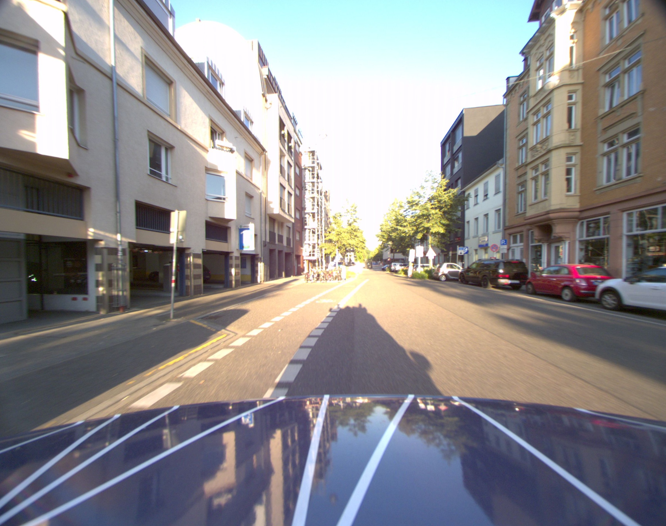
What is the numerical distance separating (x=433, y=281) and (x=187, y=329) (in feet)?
59.1

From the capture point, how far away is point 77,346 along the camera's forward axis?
5.08 metres

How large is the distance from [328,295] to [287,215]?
1234 cm

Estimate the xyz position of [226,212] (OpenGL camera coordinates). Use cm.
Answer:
(-575, 271, -1330)

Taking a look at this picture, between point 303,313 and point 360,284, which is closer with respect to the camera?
point 303,313

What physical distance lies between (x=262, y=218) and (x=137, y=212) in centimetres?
1136

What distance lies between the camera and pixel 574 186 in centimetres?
1473

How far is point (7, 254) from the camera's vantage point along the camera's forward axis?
637 centimetres

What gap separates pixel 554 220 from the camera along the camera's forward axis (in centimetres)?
1495

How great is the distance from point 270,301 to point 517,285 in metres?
13.0

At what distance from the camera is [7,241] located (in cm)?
636

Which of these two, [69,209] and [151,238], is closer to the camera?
[69,209]

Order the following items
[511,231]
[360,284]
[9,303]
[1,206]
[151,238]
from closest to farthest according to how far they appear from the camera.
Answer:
[1,206] → [9,303] → [151,238] → [360,284] → [511,231]

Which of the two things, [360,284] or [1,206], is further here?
[360,284]

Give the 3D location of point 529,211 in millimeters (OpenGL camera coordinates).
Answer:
(12879, 3375, -16891)

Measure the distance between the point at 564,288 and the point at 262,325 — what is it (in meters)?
11.6

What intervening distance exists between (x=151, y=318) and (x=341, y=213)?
31089 millimetres

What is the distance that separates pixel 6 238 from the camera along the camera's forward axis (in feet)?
18.1

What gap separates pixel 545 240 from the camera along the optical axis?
1666 centimetres

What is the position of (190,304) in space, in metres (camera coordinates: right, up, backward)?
(-6.02, -1.73, -10.31)

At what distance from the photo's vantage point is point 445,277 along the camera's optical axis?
20.8 metres

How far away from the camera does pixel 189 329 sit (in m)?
6.61

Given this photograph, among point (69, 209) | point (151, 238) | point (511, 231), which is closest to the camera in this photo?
point (69, 209)
